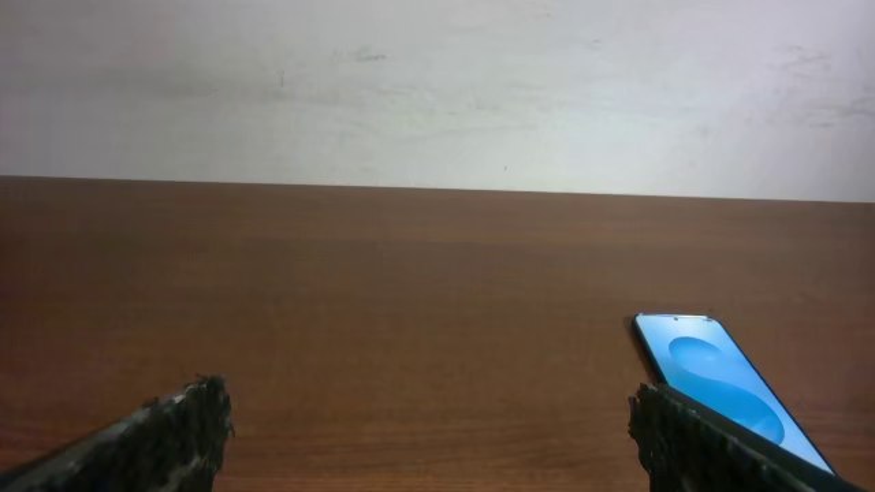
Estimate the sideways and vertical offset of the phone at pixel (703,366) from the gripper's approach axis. It's 204 mm to the right and 159 mm down in the gripper's frame.
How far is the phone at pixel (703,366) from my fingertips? It's 323 mm.
